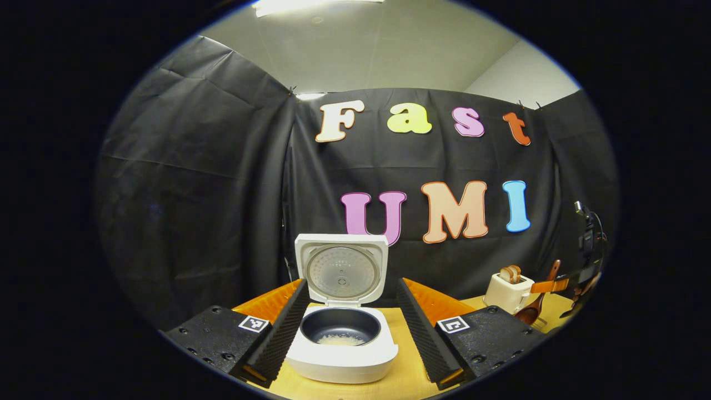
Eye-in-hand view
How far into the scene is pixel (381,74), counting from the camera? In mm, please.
About 1161 mm.
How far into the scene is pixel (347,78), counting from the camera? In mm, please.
About 1034 mm.
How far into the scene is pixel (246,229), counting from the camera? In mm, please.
About 619 mm.
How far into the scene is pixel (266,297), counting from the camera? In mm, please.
About 100 mm.
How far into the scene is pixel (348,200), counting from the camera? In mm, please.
About 821 mm.
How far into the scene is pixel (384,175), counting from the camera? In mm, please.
About 794 mm.
